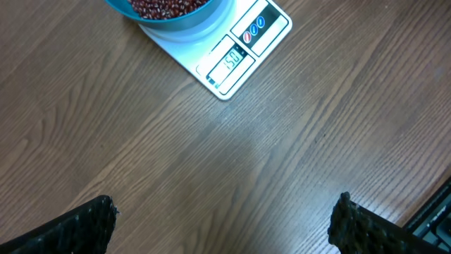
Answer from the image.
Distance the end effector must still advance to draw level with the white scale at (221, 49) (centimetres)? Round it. 27 centimetres
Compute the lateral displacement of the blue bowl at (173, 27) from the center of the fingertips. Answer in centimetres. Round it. left: 6 centimetres
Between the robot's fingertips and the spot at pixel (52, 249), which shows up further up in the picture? the robot's fingertips
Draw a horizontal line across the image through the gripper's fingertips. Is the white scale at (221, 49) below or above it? above
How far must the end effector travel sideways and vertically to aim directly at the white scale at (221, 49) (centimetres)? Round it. left: 1 centimetre, then up: 3 centimetres
